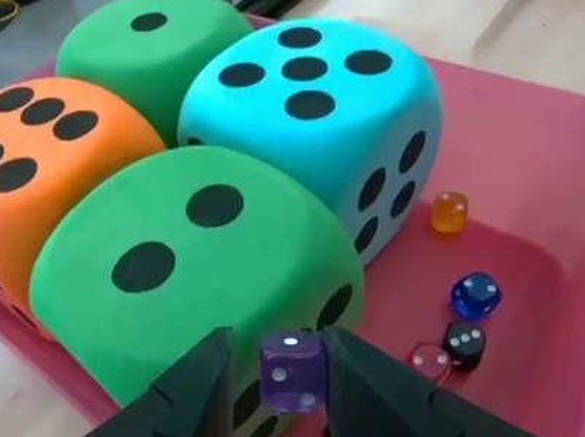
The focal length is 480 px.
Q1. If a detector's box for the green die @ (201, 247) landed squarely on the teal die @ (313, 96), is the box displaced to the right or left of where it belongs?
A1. Right.

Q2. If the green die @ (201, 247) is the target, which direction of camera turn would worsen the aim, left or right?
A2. Right.

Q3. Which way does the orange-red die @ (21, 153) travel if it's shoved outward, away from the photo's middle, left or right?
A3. Left.

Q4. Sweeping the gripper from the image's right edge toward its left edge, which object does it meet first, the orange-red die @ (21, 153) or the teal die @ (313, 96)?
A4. The teal die.

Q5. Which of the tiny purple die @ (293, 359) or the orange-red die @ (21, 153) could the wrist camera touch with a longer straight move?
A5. The orange-red die.

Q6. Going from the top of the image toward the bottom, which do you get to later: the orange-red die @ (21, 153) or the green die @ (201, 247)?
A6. The green die.

